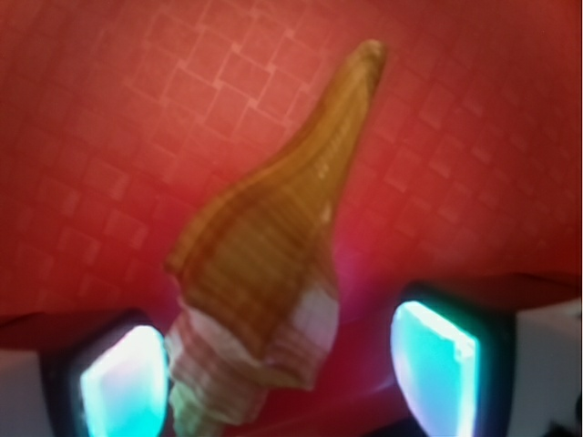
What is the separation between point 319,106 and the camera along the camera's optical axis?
6.8cm

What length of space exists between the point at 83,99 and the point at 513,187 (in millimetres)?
107

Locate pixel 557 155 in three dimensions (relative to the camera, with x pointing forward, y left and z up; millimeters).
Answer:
(73, -75, 18)

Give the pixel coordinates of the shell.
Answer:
(273, 237)

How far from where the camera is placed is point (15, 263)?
0.067 meters

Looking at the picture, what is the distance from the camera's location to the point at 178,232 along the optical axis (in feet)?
0.228

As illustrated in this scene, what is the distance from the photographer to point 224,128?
0.068 meters

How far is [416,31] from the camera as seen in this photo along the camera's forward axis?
0.218 feet

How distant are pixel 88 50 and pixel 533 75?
107 millimetres

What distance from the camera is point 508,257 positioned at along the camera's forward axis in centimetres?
7.7

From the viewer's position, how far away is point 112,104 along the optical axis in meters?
0.065

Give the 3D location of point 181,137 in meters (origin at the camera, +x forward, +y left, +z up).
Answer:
(0.067, 0.022, 0.019)

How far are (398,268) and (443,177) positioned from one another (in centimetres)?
2.5

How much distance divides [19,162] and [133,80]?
33 mm

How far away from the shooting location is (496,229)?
0.247ft
